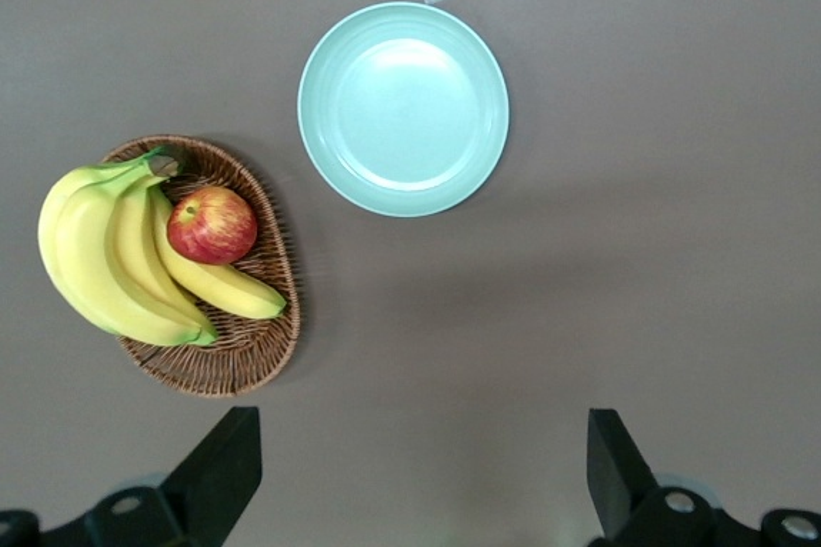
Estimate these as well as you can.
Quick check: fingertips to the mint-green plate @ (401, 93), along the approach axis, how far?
~37.9 cm.
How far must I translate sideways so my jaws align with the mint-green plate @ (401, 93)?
Left by 4.7 cm.
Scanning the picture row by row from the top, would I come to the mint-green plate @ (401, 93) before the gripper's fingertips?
Yes.
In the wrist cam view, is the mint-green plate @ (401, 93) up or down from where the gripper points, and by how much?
Up by 14.1 cm.
